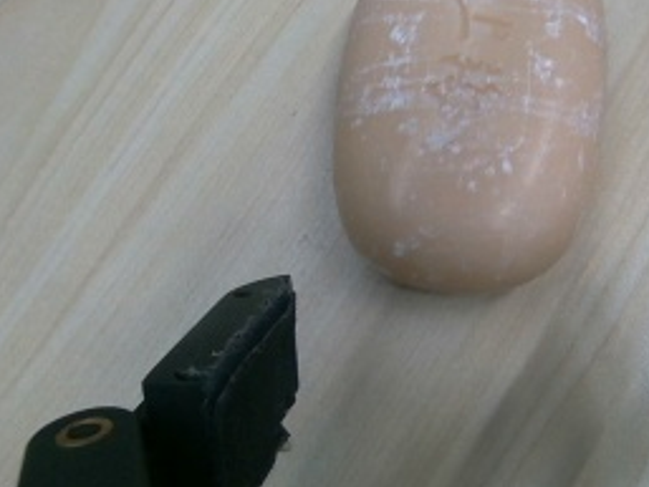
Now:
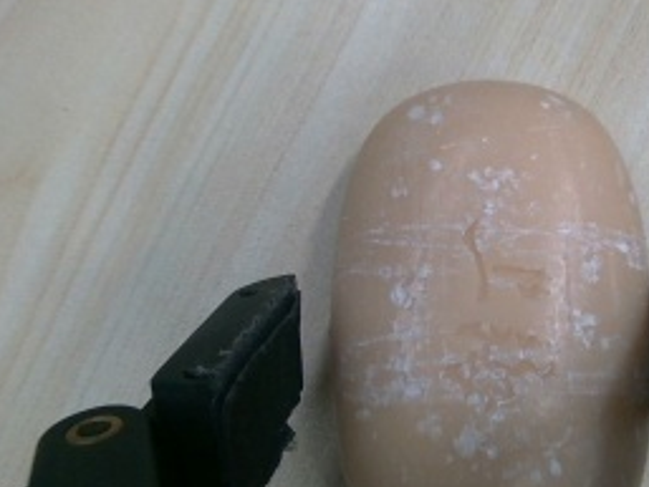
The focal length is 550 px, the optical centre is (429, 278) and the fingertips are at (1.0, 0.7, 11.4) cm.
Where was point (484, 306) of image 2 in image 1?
[463, 44]
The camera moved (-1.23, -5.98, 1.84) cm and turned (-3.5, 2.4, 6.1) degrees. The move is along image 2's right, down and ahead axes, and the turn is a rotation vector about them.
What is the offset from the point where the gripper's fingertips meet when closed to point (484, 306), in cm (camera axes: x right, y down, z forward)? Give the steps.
Match in image 1: (463, 44)
Lens distortion: small
Corrected for the turn = (463, 44) rotated by (3.5, -2.4, -6.1) degrees = (413, 2)
Parallax in y = 2 - 306 = -304 px
Pixels from centre = 2 - 278 = -276 px
Depth = (focal length * move down - pixels from centre * move ahead) / parallax = (550 * (-5.98) - (-276) * 1.84) / (-304) = (-3289 - (-507.84)) / (-304) = -2781.16 / (-304) = 9.1 cm
Right of the camera = (x - centre x) * depth / focal length = (484 - 429) * 9.1 / 550 = 0.9 cm
Down from the camera = (y - centre y) * depth / focal length = (306 - 278) * 9.1 / 550 = 0.5 cm
From the fingertips = (right, down, depth) - fingertips = (0.9, 0.5, 9.1) - (1.0, 0.7, 11.4) = (-0.1, -0.2, -2.3) cm
Between the fingers? yes
